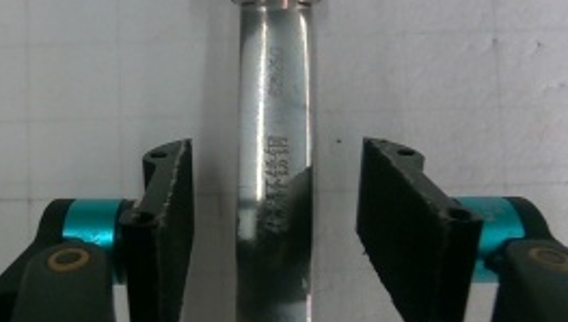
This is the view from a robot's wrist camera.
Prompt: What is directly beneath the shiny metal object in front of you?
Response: A whitish surface

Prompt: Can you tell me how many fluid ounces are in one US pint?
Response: There are 16 US fluid ounces in one US pint.

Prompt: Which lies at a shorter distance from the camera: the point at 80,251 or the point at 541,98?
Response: point at 80,251

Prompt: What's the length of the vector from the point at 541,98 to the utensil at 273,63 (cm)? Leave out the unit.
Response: 6.6

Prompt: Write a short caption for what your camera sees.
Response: Shiny metal handle between gripper jaws

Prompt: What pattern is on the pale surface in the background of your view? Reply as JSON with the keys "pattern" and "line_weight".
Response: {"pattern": "grid", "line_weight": "faint"}

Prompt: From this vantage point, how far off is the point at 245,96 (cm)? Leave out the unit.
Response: 10.7

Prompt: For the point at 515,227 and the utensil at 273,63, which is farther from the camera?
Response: utensil at 273,63

